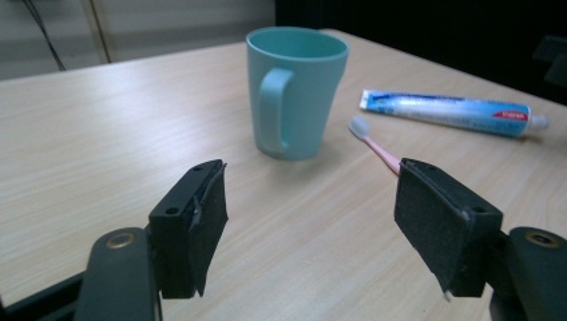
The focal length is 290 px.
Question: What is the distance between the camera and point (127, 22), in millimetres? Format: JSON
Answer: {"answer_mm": 1253}

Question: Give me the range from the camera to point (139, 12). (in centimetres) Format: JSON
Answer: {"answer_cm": 126.5}

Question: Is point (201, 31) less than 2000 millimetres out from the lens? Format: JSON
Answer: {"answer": true}

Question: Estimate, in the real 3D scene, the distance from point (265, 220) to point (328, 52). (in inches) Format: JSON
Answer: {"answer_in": 6.5}

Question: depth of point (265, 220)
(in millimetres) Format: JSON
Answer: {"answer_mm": 219}

